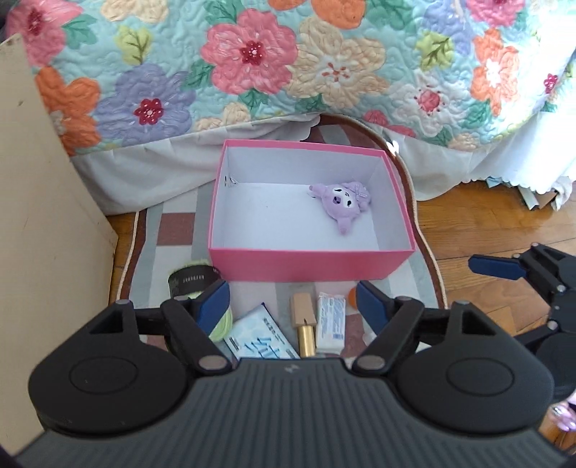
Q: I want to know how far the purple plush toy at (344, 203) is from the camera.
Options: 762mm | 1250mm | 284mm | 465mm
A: 465mm
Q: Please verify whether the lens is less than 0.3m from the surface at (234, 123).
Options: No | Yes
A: No
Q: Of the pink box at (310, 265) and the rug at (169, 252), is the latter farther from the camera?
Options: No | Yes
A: Yes
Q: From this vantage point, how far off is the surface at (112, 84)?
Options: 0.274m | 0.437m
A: 0.274m
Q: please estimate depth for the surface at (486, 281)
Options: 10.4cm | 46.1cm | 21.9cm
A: 46.1cm
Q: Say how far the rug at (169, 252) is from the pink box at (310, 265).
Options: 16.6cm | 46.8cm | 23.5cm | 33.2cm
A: 23.5cm
